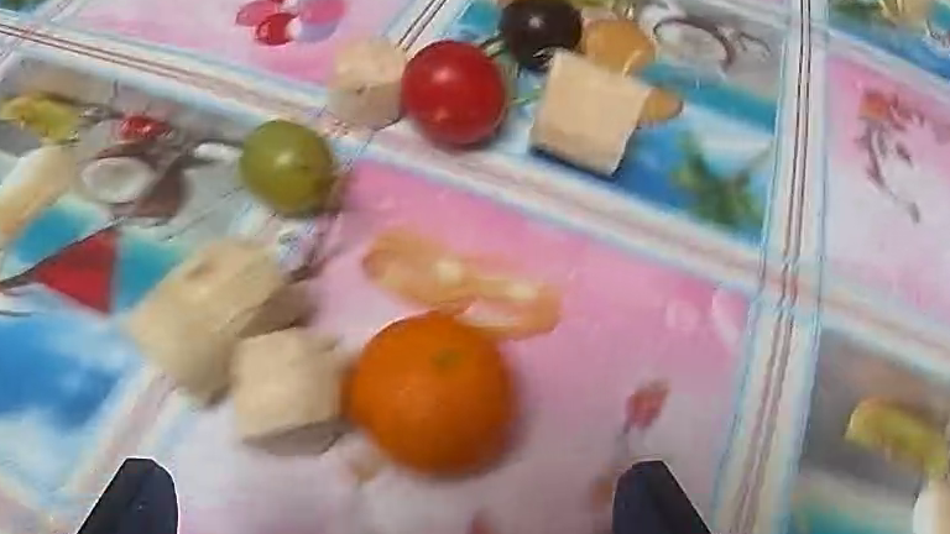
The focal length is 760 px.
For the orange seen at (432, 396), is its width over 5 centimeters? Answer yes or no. No
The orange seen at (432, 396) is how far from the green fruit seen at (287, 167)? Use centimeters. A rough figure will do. Roughly 8 centimeters
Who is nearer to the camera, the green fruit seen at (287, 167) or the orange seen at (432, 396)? The orange
